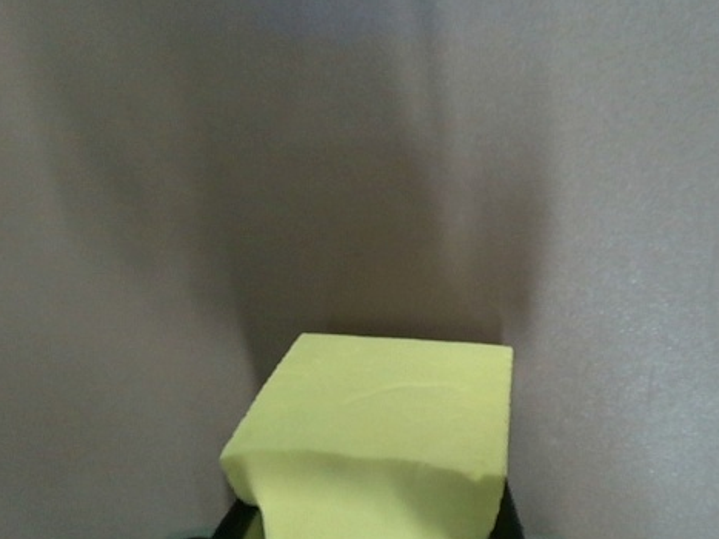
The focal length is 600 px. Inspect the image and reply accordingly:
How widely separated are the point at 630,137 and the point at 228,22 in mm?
112

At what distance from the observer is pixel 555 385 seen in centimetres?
17.6

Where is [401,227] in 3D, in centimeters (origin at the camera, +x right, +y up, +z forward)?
(1.2, 1.2, 17.3)

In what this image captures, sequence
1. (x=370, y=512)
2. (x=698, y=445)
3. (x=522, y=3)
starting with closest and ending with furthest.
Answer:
(x=370, y=512) < (x=522, y=3) < (x=698, y=445)

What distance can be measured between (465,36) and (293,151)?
57 millimetres

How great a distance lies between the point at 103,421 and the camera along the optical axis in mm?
217

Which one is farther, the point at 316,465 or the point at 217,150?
the point at 217,150

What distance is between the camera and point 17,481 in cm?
23.4

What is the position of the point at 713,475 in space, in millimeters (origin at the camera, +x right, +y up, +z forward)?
(110, -64, 173)

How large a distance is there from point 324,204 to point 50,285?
3.87 inches

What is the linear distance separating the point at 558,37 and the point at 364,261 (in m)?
0.080

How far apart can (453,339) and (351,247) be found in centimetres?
4.1

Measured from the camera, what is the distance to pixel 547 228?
0.536 feet

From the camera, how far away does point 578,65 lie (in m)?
0.150

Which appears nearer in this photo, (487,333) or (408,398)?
(408,398)

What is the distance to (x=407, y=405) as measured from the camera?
13.9cm

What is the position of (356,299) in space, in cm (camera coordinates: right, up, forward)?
(-0.1, -0.9, 18.2)

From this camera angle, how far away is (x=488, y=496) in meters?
0.119

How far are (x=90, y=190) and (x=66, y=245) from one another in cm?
2.1

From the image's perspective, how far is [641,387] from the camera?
0.170 metres

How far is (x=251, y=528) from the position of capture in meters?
0.129

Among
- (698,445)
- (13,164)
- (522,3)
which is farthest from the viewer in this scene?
(13,164)
